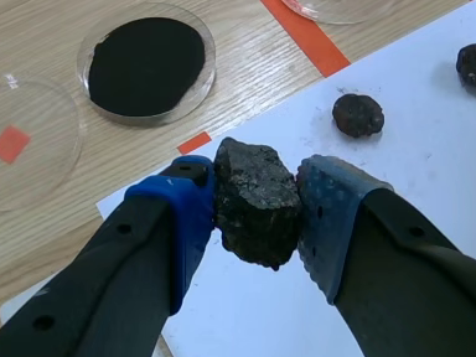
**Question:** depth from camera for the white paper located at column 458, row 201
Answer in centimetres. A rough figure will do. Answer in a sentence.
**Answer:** That's 27 centimetres.

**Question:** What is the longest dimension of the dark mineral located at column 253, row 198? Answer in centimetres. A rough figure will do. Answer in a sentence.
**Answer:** It's about 4 centimetres long.

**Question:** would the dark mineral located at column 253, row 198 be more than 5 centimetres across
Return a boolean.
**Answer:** false

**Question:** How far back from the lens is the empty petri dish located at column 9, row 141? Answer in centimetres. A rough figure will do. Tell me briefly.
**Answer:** Maybe 31 centimetres.

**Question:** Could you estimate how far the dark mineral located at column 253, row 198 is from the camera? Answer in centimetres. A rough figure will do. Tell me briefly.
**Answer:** Roughly 13 centimetres.

